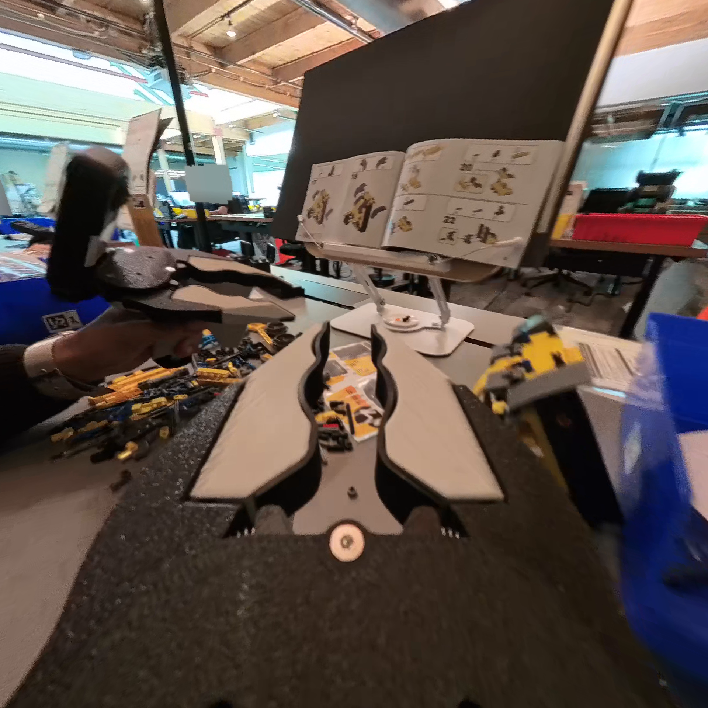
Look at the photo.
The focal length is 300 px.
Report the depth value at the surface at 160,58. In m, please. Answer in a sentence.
Measured from the camera, the surface at 160,58 is 4.576 m away.
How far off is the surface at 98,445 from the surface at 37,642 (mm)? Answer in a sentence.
From the surface at 37,642 to the surface at 98,445 it is 152 mm.
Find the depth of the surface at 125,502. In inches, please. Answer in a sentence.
The camera is separated from the surface at 125,502 by 2.4 in.
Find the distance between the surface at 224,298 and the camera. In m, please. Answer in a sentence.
From where the picture was taken, the surface at 224,298 is about 0.264 m away.
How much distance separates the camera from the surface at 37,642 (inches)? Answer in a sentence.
The distance between the lens and the surface at 37,642 is 6.1 in.
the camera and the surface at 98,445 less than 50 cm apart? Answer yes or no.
yes
